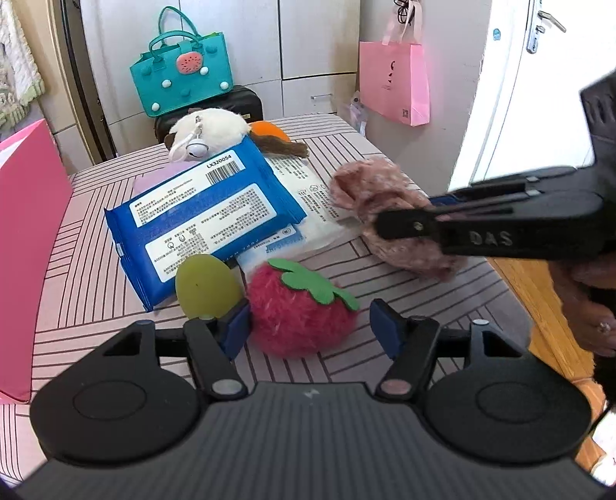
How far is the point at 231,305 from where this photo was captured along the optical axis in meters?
0.160

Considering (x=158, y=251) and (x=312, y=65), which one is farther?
(x=312, y=65)

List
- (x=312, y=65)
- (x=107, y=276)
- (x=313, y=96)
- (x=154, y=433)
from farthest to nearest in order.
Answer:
(x=313, y=96) → (x=312, y=65) → (x=107, y=276) → (x=154, y=433)

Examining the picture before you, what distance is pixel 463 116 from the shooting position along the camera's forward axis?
668 millimetres

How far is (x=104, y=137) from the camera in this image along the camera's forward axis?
97.4 centimetres

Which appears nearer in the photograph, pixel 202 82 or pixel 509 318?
pixel 509 318

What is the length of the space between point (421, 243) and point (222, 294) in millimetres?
130

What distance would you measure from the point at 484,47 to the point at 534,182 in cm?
63.9

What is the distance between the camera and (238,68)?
921 millimetres

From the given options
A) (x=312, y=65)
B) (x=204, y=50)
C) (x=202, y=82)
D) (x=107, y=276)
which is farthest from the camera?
(x=312, y=65)

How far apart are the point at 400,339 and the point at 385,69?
967 millimetres

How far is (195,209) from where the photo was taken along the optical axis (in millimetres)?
190

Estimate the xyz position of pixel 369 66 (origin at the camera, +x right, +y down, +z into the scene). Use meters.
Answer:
(0.211, -0.609, 0.878)

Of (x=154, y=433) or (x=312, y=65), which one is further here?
(x=312, y=65)

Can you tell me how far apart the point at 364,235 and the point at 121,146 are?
43.26 inches

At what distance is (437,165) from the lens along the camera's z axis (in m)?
0.839

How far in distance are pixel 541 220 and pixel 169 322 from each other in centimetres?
21.4

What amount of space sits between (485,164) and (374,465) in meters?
0.956

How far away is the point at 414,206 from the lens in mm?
188

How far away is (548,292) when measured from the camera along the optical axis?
36.73 inches

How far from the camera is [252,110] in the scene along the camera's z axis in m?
0.851

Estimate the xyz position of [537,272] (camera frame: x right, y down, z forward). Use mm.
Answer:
(1041, 157, 1009)

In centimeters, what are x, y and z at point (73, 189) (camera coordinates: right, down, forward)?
(-32.1, -6.6, 28.7)
